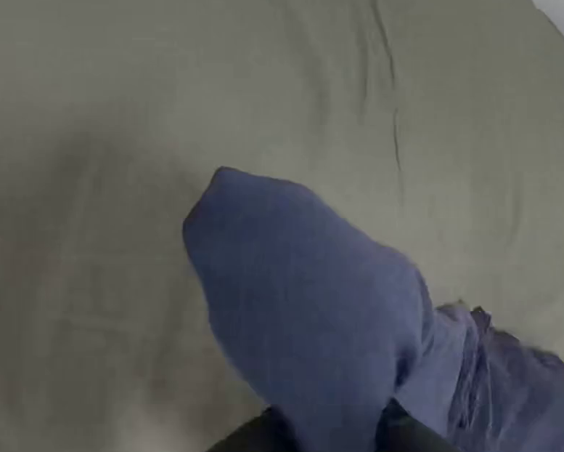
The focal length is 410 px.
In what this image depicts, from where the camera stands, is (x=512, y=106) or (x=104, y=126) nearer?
(x=104, y=126)

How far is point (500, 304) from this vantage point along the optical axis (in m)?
0.332

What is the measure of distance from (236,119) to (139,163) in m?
0.072

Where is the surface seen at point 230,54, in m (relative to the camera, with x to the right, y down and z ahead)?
(-0.039, -0.120, 0.275)

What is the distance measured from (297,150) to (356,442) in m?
0.215

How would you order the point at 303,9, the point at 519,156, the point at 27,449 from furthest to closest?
the point at 519,156 > the point at 303,9 > the point at 27,449

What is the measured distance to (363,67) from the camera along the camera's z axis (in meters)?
0.341

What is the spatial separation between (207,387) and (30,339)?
0.092m

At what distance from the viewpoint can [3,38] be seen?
0.656 ft

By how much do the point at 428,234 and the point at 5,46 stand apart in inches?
12.91

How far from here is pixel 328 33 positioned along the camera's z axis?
33.3cm

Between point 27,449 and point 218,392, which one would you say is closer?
point 27,449

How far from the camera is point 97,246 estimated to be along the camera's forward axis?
200mm

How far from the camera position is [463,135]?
15.21 inches

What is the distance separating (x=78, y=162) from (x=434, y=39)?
40.9cm

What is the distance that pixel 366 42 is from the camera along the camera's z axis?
1.168ft

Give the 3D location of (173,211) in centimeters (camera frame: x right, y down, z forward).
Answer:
(-6.1, -0.8, 22.5)

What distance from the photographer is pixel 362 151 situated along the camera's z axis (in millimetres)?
307

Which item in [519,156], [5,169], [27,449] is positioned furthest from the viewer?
[519,156]

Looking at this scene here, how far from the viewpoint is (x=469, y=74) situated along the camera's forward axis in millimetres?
445

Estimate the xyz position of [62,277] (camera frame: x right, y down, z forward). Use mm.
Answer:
(-109, 25, 187)

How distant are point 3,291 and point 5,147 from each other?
7.5 cm
